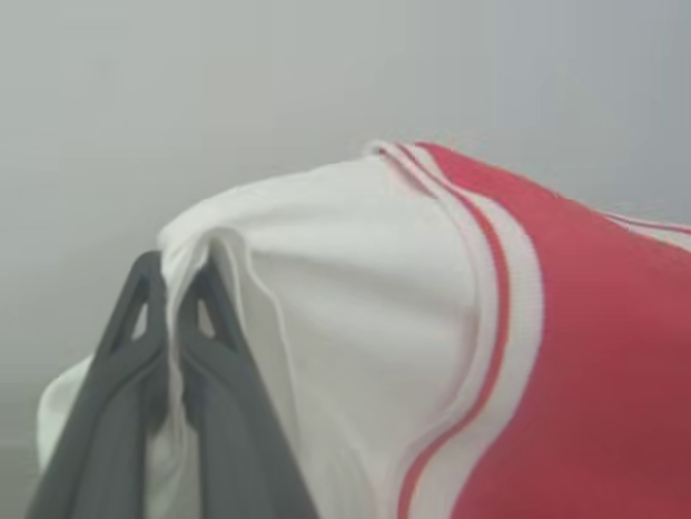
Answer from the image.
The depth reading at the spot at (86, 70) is 15 in.
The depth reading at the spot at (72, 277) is 18 in.
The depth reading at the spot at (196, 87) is 17 in.
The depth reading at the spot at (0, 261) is 17 in.
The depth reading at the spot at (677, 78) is 23 in.
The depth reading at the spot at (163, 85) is 16 in.
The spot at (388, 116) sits 19 in from the camera.
